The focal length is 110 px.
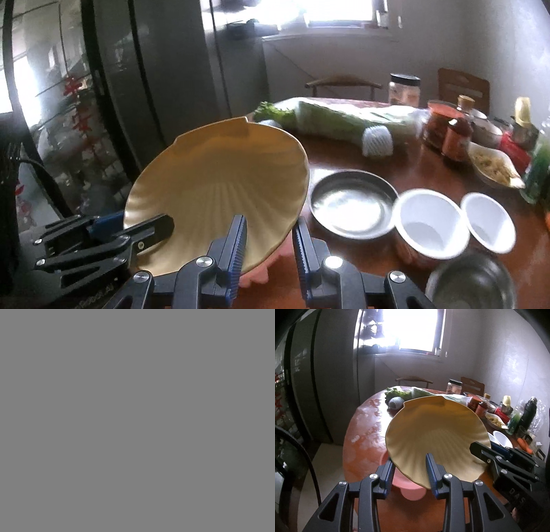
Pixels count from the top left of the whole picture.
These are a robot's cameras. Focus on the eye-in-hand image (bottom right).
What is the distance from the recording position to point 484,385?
1.167m

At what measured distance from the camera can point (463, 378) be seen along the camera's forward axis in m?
1.164

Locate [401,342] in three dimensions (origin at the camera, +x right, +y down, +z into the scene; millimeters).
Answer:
(-141, -1188, 1074)

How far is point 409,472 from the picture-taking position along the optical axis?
103mm

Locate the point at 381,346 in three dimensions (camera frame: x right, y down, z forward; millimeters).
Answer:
(-314, -871, 826)

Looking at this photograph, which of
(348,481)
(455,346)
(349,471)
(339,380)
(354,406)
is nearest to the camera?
(348,481)

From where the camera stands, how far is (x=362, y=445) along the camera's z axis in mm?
276

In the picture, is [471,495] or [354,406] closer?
[471,495]

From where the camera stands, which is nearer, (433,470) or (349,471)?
(433,470)

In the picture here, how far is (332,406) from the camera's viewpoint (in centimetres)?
78.8

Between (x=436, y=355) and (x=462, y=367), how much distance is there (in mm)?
420

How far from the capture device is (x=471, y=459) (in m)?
0.133

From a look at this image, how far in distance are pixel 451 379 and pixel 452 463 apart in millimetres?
631

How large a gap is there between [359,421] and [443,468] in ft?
1.170

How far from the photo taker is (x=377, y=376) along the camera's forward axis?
1.246 metres

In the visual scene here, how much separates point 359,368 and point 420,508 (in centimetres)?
100.7

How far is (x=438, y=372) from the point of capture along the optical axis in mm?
1293
